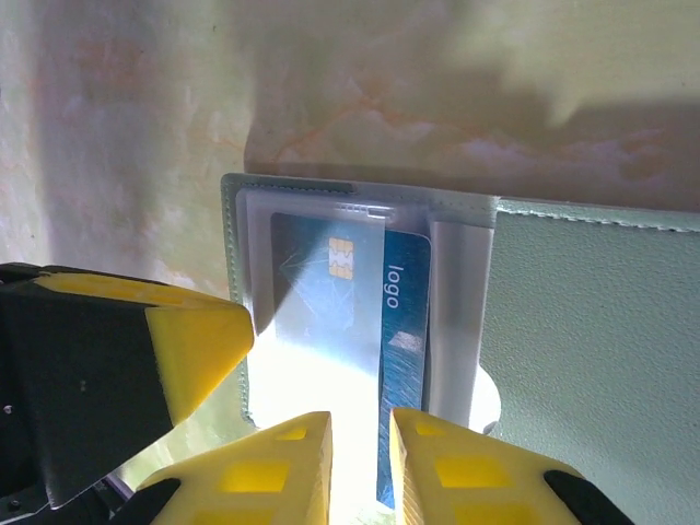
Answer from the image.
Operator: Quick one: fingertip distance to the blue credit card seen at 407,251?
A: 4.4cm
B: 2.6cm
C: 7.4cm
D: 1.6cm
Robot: A
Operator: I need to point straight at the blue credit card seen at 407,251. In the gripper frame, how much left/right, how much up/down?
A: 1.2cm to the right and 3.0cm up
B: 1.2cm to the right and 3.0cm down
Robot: A
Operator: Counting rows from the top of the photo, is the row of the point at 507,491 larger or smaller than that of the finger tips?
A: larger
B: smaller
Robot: A
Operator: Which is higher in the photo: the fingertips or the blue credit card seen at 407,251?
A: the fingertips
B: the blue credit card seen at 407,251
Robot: B
